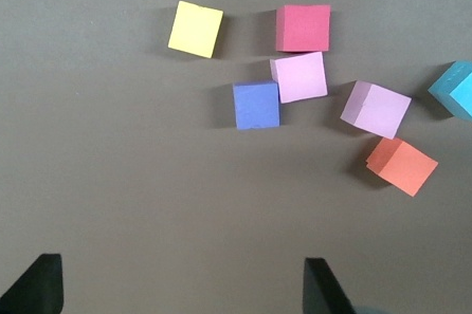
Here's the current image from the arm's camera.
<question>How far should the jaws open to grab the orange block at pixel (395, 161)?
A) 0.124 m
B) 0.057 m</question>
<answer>B) 0.057 m</answer>
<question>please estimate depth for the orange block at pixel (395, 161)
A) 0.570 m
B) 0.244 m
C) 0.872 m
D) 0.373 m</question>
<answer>A) 0.570 m</answer>
